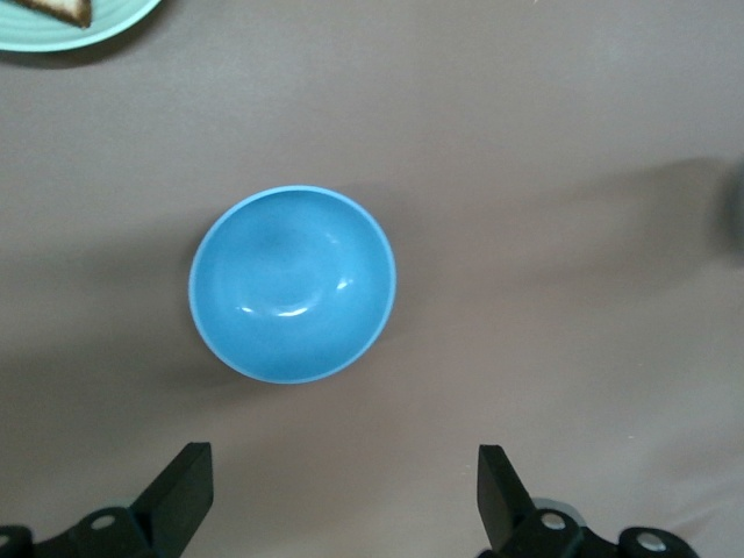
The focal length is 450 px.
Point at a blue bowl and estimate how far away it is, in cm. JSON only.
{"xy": [293, 278], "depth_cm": 34.0}
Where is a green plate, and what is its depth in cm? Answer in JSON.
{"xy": [27, 29], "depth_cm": 24.4}
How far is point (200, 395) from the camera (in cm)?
34.7
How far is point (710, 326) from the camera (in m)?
0.544
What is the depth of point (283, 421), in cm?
37.7
